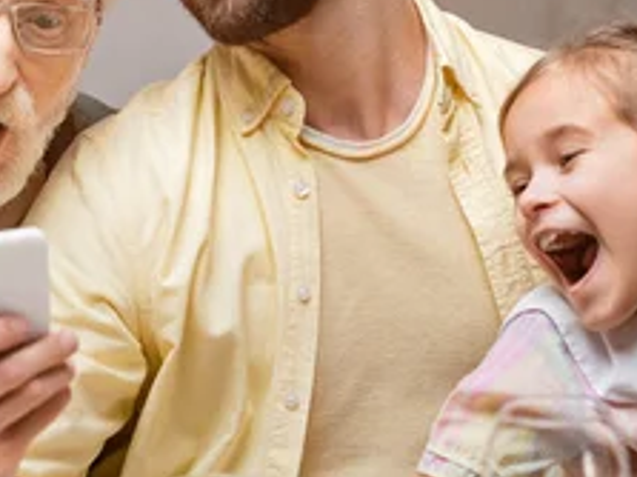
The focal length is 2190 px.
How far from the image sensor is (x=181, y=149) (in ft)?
8.00

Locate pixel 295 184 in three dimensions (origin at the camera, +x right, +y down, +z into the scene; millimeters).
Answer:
(-26, -61, 2464)

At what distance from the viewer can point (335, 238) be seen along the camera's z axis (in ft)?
8.09

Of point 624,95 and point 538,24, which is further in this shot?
point 538,24

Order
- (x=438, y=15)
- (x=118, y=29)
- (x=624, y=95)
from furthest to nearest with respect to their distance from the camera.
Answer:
(x=118, y=29), (x=438, y=15), (x=624, y=95)

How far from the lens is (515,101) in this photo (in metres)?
2.28

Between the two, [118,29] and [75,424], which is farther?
[118,29]

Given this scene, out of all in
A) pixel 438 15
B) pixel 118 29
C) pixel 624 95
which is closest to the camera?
pixel 624 95

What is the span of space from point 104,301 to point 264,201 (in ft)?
0.73

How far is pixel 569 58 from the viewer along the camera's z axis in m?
2.26

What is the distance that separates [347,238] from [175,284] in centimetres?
21

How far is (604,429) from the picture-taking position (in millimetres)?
1524

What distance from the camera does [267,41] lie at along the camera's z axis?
253 centimetres

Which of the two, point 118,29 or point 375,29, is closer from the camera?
point 375,29

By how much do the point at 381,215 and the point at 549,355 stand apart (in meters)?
0.32

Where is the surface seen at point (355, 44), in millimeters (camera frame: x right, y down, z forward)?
(43, -224, 2530)

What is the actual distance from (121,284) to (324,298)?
0.76ft

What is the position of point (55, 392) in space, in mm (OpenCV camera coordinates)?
(-228, 134, 1905)

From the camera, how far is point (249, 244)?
243cm

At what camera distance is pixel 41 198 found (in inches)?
96.7

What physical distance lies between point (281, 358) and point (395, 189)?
0.24 meters

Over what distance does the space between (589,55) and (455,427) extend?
0.40 metres

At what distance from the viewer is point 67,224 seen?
2.40 meters
